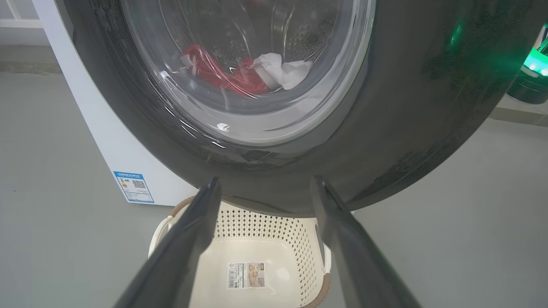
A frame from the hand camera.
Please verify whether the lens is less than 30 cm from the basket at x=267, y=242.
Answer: no
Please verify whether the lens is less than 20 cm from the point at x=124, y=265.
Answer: no
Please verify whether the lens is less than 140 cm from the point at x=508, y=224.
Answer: yes
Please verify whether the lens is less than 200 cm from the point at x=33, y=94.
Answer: yes
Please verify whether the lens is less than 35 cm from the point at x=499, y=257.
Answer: no
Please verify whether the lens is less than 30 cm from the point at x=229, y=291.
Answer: no
